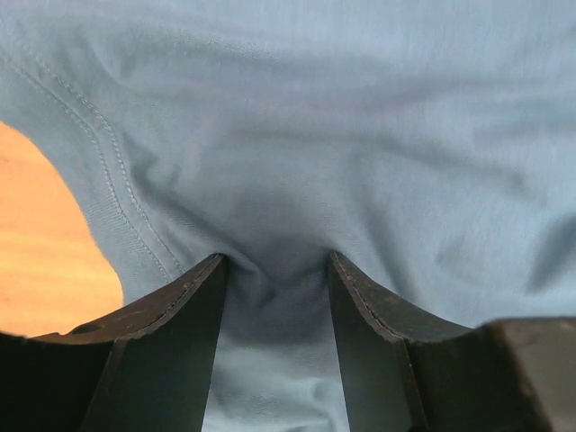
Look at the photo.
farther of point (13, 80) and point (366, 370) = point (13, 80)
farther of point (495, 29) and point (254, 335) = point (254, 335)
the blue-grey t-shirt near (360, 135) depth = 14.0 cm
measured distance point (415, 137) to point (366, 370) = 9.8 cm
